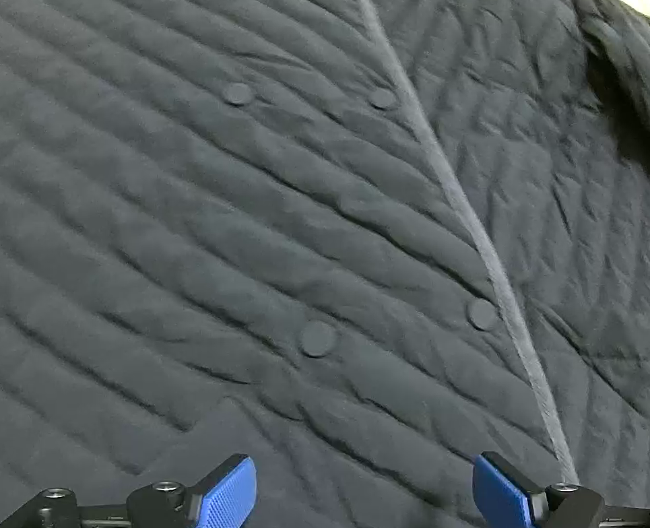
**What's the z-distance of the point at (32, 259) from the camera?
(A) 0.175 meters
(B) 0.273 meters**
A

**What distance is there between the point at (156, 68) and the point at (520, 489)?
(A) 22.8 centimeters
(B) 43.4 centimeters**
A

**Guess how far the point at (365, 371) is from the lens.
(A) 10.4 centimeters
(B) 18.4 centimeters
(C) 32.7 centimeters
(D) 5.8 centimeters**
B

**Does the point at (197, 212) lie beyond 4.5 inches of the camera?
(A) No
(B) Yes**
B

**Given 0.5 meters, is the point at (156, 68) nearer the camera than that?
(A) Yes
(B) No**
A

